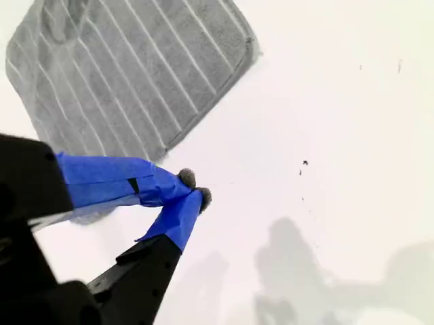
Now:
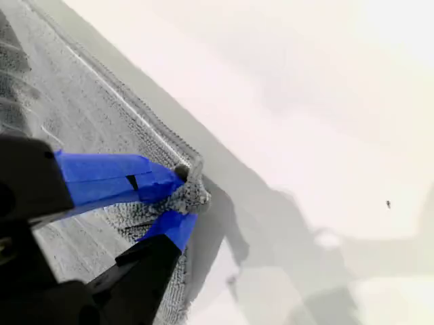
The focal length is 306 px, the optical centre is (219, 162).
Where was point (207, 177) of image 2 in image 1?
[252, 40]
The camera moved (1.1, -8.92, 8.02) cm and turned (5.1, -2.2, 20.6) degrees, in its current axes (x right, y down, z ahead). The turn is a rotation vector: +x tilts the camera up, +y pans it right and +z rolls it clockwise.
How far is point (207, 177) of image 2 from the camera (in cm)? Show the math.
In image 1: (252, 40)
Lens distortion: small
Without the rotation = (252, 40) rotated by (-5.1, 2.2, -20.6) degrees = (223, 64)
Shift in y = 64 - 177 = -113 px
Pixels from centre = 64 - 162 = -98 px
Depth = (focal length * move down - pixels from centre * move ahead) / shift = (306 * (-8.92) - (-98) * 8.02) / (-113) = (-2729.52 - (-785.96)) / (-113) = -1943.56 / (-113) = 17.2 cm
